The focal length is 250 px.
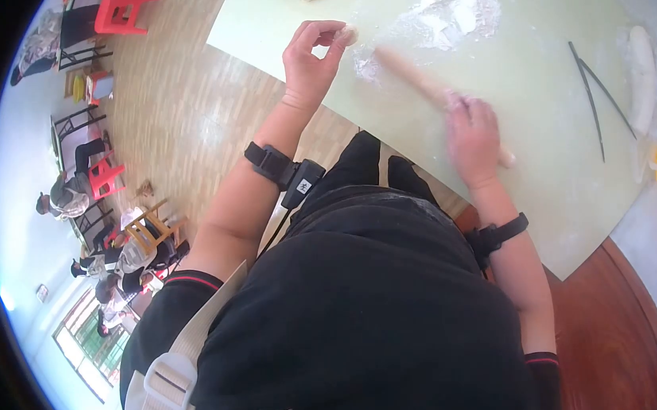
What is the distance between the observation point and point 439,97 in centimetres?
31.5

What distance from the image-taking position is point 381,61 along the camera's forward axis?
12.39 inches

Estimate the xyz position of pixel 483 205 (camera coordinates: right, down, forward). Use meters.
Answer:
(0.215, 0.003, 0.293)

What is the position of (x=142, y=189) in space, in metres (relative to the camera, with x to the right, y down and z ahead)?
(-1.578, -0.107, 1.618)

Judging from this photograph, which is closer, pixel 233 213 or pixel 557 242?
pixel 233 213

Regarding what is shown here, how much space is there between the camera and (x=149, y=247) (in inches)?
54.67

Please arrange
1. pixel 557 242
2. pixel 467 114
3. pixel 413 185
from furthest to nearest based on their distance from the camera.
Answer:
pixel 413 185 > pixel 557 242 > pixel 467 114

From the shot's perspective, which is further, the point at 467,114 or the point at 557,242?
the point at 557,242

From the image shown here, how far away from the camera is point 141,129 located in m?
1.46

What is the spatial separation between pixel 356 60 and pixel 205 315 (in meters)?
0.37

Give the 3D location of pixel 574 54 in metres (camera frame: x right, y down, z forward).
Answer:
(0.404, -0.257, 0.185)

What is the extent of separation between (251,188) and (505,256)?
0.34 m

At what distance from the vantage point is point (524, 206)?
1.160ft

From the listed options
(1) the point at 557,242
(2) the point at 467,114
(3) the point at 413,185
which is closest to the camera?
(2) the point at 467,114

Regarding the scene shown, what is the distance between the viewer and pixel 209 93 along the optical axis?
117.9cm

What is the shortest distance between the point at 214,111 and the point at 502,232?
1.43 m

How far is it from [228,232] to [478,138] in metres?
0.35

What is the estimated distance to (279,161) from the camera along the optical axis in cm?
29.8

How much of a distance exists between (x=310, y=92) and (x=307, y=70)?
0.092 feet

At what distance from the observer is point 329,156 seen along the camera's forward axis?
3.935ft

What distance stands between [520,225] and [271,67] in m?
0.47

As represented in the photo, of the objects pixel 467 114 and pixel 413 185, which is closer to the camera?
pixel 467 114

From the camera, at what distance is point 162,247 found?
1445 millimetres
